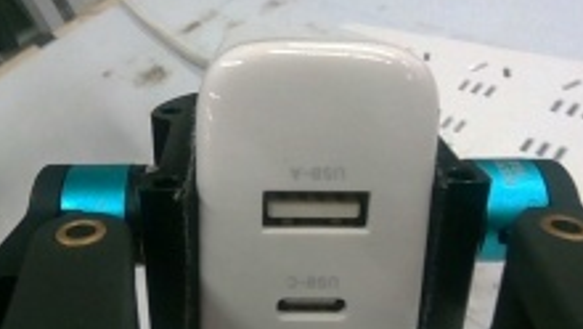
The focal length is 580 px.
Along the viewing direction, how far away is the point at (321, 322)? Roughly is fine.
Around 0.09 meters

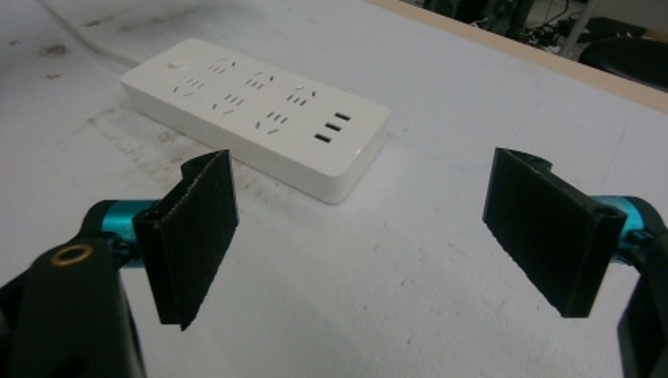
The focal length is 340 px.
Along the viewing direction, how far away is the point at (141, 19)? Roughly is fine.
Around 0.42 meters

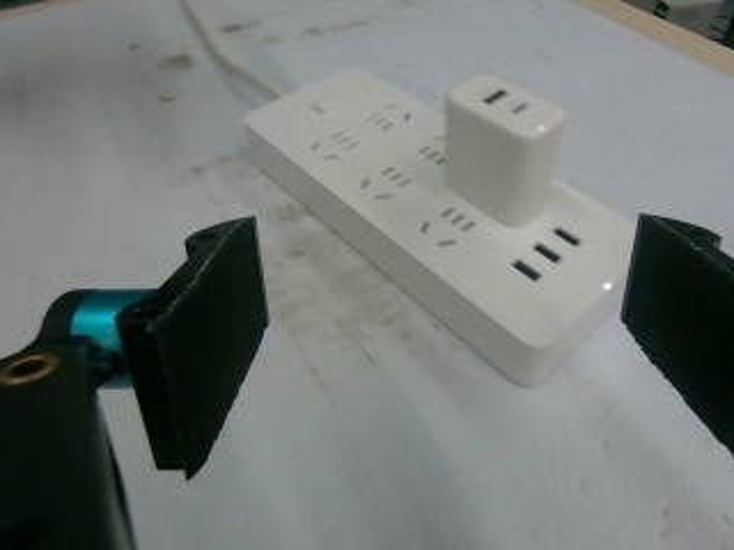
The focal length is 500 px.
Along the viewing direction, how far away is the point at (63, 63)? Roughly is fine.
Around 0.41 meters

